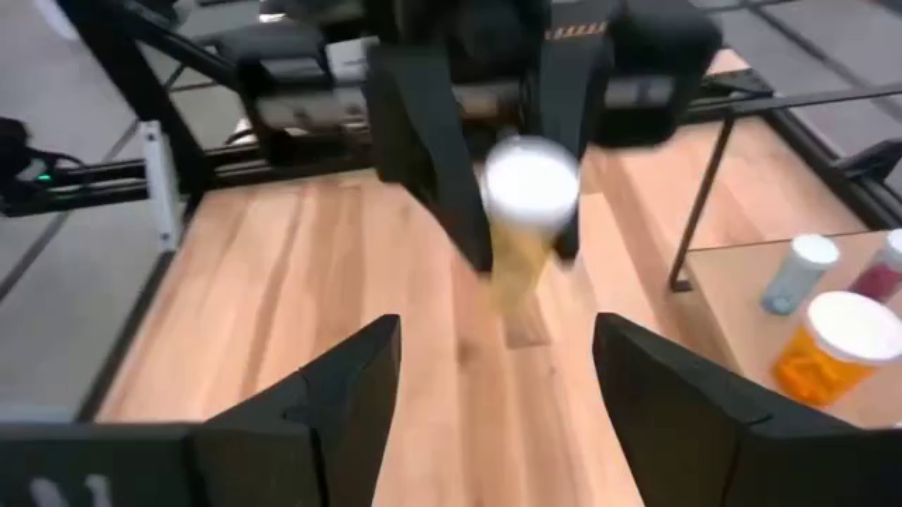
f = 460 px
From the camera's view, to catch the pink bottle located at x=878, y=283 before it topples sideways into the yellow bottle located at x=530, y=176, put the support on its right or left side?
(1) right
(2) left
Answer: 2
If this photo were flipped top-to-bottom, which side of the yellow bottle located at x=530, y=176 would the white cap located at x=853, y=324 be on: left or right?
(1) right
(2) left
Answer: 1
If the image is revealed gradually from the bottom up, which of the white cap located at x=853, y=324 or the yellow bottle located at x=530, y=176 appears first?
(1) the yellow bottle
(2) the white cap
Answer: 2
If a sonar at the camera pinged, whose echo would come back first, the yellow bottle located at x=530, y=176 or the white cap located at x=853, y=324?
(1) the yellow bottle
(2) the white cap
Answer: 1
